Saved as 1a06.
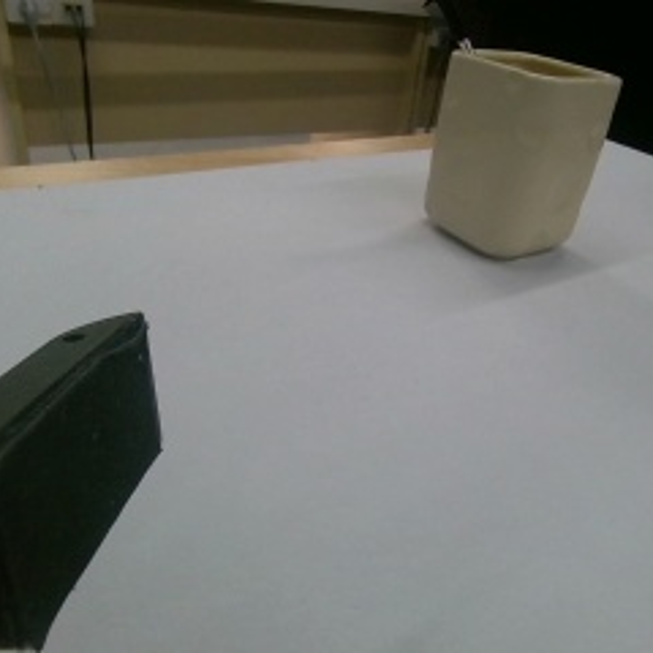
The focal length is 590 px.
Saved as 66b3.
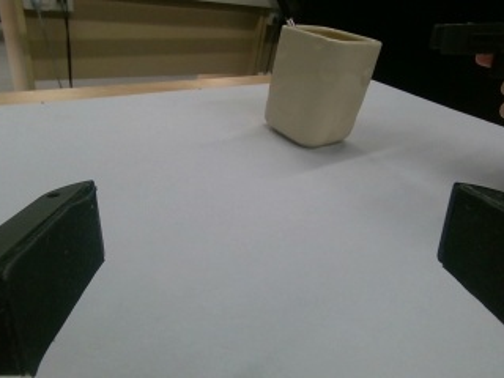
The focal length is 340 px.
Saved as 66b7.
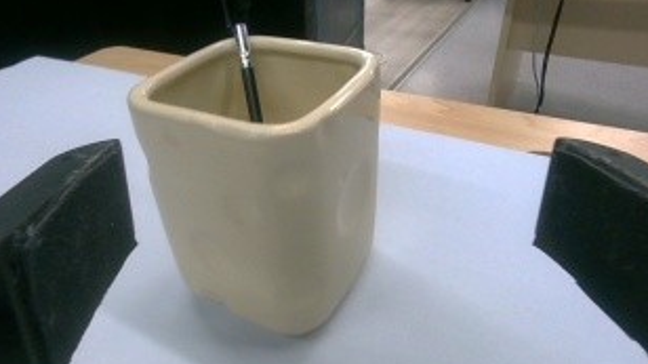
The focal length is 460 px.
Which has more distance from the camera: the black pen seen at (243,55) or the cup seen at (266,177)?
black pen
